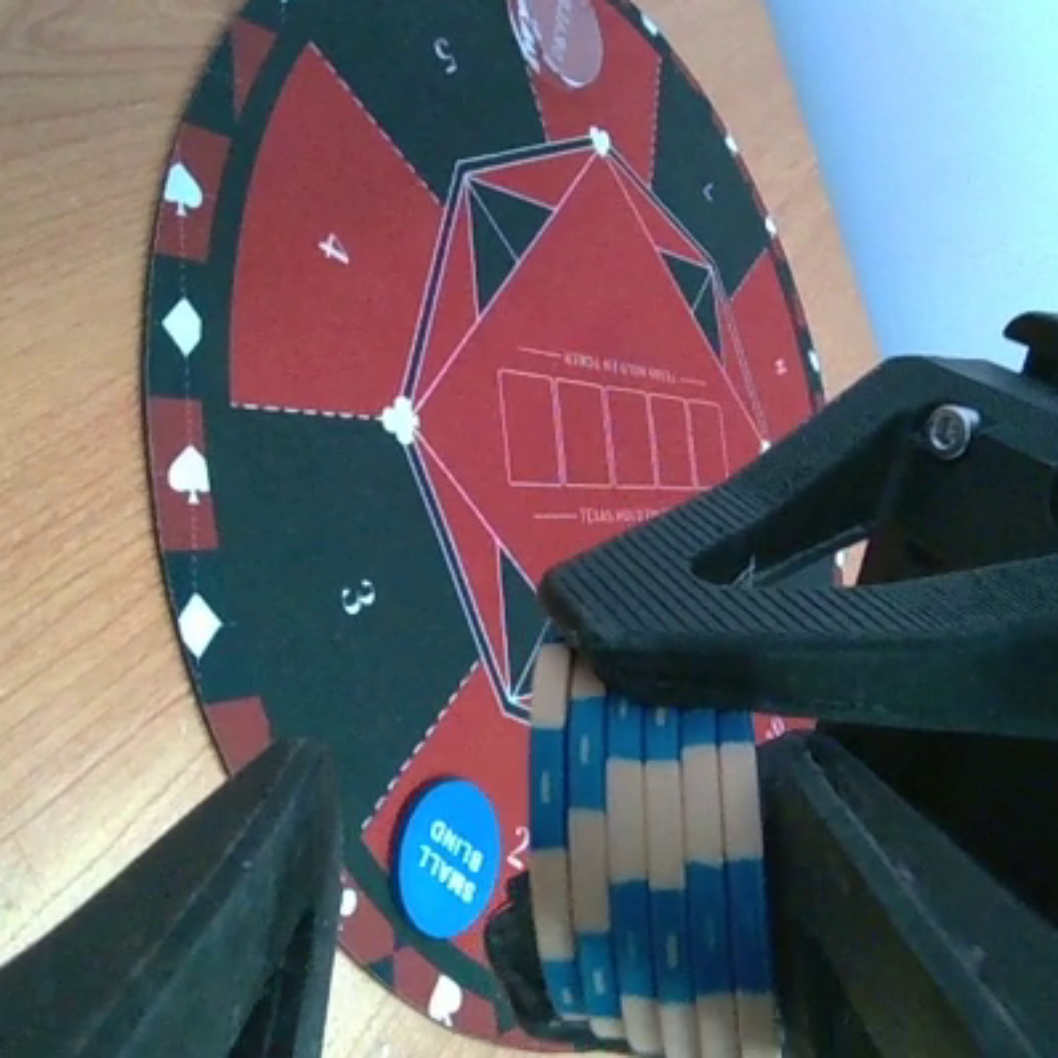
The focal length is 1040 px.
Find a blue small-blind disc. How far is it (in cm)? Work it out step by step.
Position in the image: (442, 857)
Opposite edges: (446, 780), (446, 937)
Apparent size = 937 - 780 = 157 px
True size ≈ 4.8 cm
Depth = focal length · true size / apparent size = 1040 · 4.8 / 157 = 31.8 cm
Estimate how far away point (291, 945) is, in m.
0.087
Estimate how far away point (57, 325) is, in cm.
26.7
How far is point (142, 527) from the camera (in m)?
0.277
